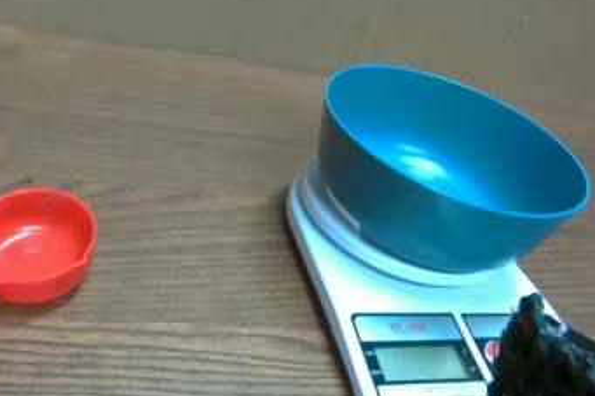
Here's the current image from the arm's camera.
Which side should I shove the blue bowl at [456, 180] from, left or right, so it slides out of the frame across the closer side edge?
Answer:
Left.
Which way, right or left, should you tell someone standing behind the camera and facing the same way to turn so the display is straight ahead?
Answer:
Right.
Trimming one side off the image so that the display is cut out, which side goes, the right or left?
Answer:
Right.
